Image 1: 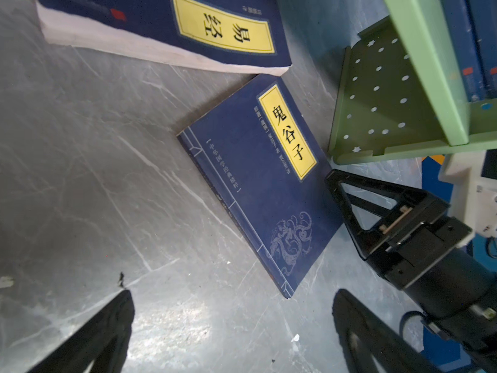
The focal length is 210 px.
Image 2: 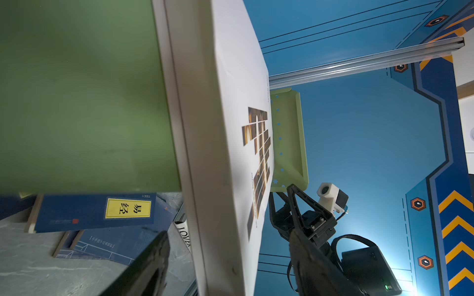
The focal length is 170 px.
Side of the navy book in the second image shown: left.
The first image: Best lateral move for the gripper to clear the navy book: left.
